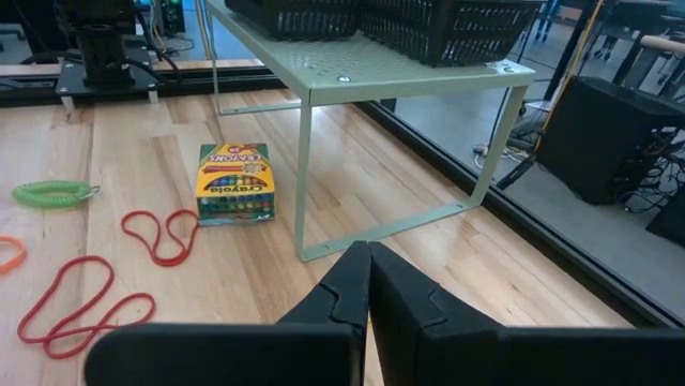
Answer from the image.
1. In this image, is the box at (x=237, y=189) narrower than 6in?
Yes.
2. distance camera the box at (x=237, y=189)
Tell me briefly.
Close to 13.1in.
